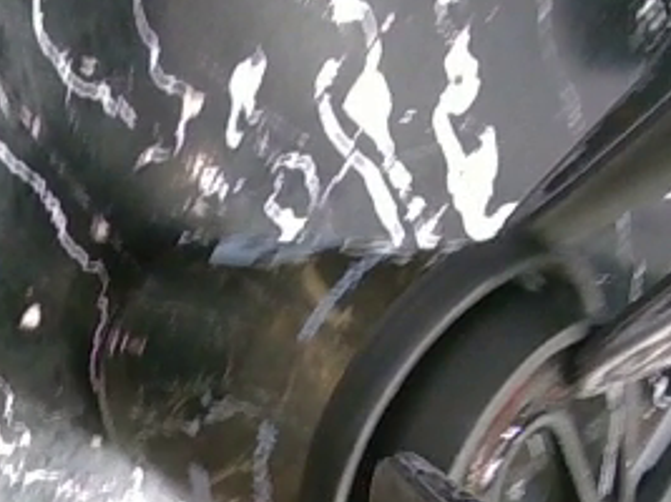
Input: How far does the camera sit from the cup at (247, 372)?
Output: 18.8 cm
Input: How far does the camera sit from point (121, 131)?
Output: 23.3 cm
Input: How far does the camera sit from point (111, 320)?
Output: 23.9 cm
